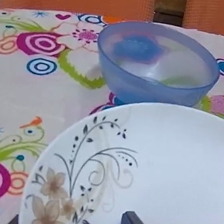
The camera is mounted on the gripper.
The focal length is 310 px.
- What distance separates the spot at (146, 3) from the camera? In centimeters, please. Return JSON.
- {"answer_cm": 74.0}
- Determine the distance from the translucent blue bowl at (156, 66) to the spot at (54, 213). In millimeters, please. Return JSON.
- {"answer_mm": 197}
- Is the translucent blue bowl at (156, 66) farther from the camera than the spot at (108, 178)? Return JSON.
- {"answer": true}
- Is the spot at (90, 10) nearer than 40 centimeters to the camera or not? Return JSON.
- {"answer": false}
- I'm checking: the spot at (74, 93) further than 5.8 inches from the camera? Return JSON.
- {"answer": true}
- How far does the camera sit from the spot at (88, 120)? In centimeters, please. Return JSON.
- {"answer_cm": 18.2}
